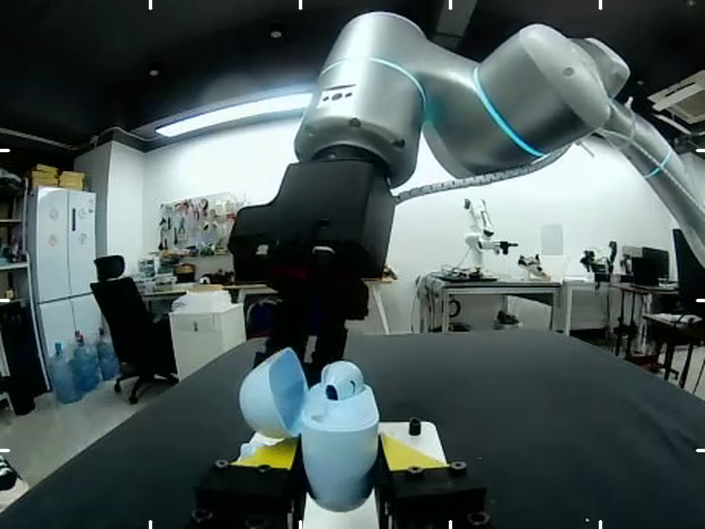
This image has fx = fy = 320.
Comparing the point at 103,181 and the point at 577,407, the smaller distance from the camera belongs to the point at 577,407.
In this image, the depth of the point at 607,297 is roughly 280 centimetres.
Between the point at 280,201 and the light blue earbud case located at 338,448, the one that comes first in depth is the light blue earbud case located at 338,448.
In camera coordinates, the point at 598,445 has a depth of 19 centimetres.
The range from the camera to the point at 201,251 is 316 centimetres.
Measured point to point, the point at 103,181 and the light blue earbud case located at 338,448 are 395 centimetres apart.
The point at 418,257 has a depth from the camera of 302 centimetres.
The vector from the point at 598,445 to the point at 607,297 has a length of 374 centimetres.
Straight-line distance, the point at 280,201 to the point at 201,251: 333 centimetres.
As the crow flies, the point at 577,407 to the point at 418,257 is 279 centimetres.
